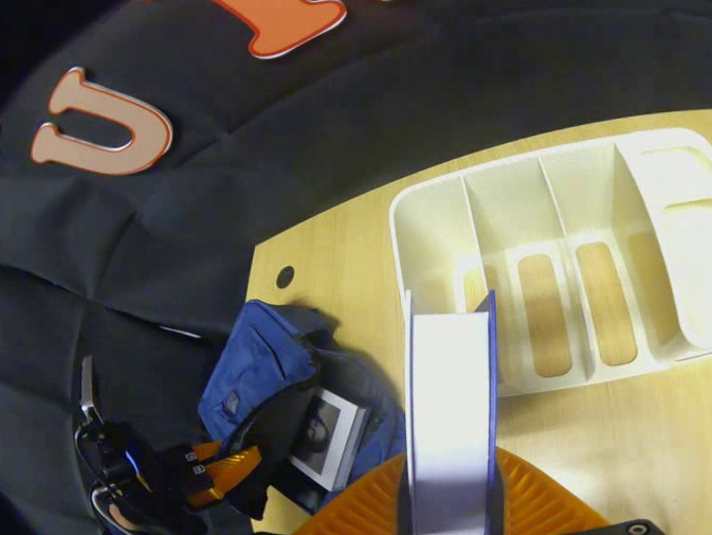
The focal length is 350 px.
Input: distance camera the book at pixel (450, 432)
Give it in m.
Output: It's 0.107m away.
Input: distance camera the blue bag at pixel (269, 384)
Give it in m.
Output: It's 0.499m away.
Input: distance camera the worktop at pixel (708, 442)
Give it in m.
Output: It's 0.166m away.
